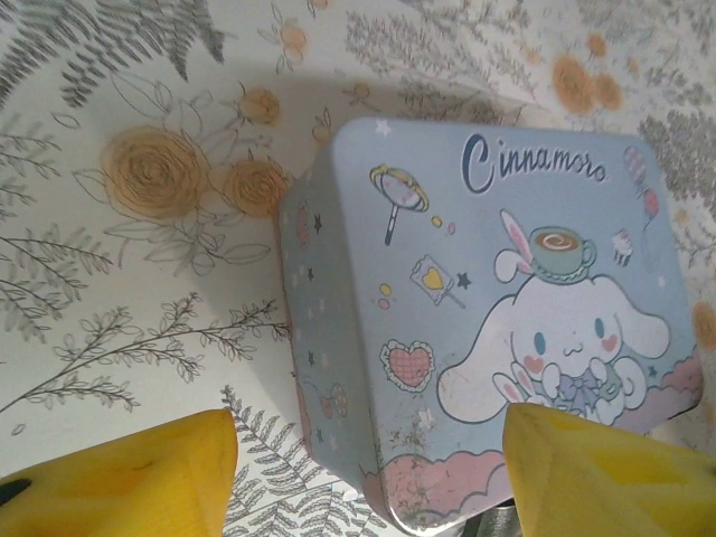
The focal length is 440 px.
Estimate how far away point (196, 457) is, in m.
0.075
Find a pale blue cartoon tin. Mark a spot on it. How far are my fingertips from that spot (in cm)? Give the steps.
Where the fingertips would meet: pixel (370, 428), depth ≈ 9.4 cm
Pale blue cartoon tin: pixel (476, 269), depth ≈ 14.8 cm
Ahead = object depth − fingertip depth = 14.8 − 9.4 = 5.4 cm
Right of the fingertips ≈ 3.7 cm
Down from the fingertips ≈ -3.4 cm
Distance = √(ahead² + right² + down²) = √(5.4² + 3.7² + (-3.4)²) = 7.4 cm
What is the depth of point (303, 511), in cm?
18.3
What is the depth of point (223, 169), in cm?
19.1
